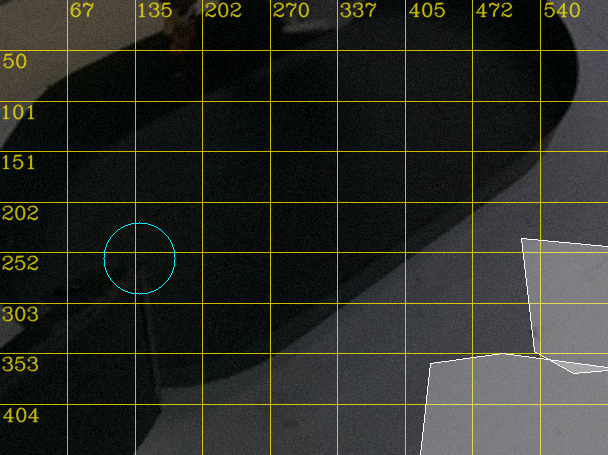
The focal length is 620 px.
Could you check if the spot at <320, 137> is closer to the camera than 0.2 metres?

nope

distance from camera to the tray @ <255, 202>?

0.293 metres

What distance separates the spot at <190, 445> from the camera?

0.244 metres

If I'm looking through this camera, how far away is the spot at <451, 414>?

0.247 metres

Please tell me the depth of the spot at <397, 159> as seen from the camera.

0.305 metres

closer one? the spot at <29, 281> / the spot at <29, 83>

the spot at <29, 281>

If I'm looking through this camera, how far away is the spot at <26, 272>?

0.276 metres

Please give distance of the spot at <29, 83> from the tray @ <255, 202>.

0.152 metres

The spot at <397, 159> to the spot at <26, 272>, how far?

0.174 metres

